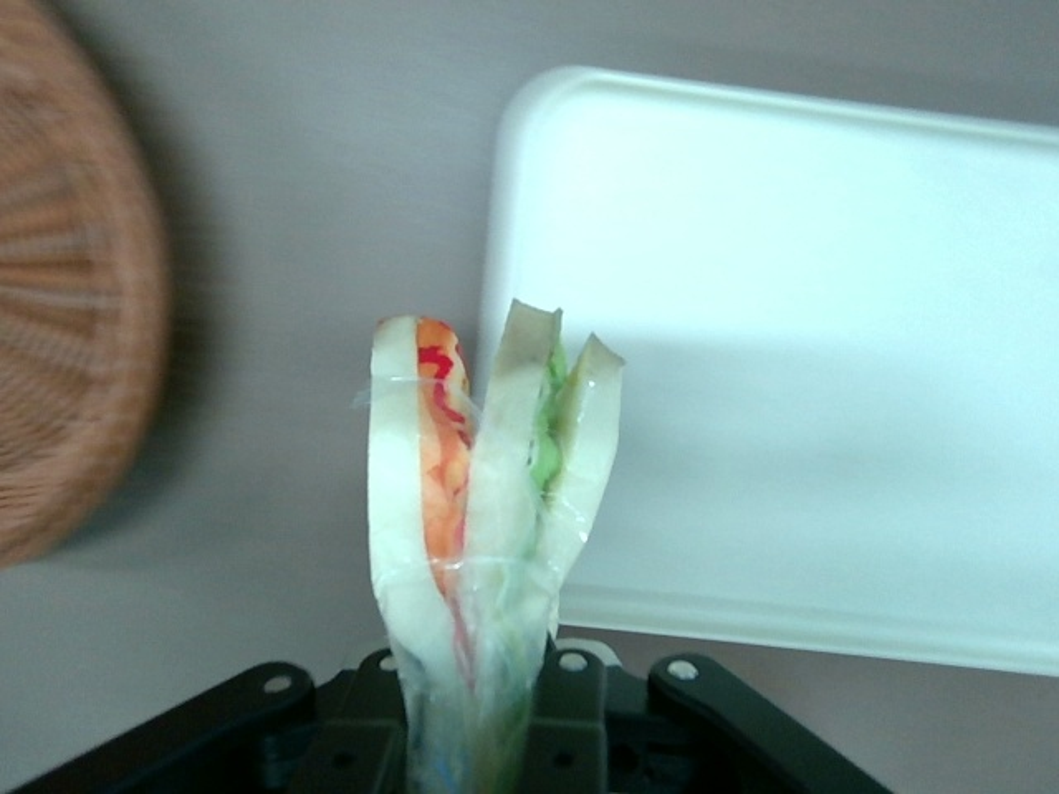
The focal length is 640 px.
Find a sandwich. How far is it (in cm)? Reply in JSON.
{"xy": [488, 530], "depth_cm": 11.9}
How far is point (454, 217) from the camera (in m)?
0.295
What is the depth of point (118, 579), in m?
0.335
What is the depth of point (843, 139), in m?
0.287
